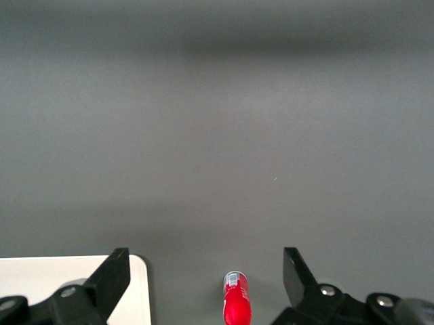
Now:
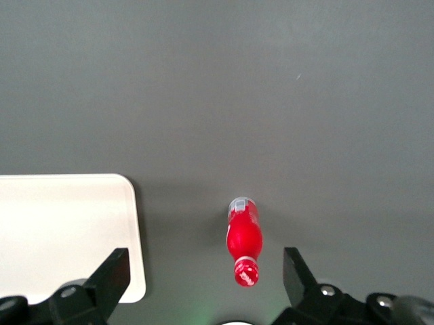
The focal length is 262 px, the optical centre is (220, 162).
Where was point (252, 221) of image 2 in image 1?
[243, 295]
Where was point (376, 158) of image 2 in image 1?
[338, 237]
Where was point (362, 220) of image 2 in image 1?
hidden
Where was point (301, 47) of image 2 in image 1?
[275, 156]
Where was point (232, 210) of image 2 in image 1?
[227, 284]
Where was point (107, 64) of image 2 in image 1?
[127, 171]
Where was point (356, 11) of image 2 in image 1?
[313, 132]
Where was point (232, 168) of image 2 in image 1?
[226, 248]
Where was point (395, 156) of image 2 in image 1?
[353, 234]
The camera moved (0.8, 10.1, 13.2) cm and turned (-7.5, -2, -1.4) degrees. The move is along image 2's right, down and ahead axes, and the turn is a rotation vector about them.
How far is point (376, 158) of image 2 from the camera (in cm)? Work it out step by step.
In image 1: (338, 237)
Lens distortion: small
With the camera's turn undone = (338, 237) rotated by (7.5, 2, 1.4) degrees = (344, 205)
Disparity in y = 205 - 158 = 47 px
Pixels from centre = 205 - 162 = 43 px
Depth = (focal length * move down - pixels from centre * move ahead) / disparity = (262 * 10.1 - 43 * 13.2) / 47 = (2646.2 - 567.6) / 47 = 2078.6 / 47 = 44.2 cm
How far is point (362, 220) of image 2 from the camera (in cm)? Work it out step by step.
In image 1: hidden, so can't triangulate
Depth ≈ 46.9 cm
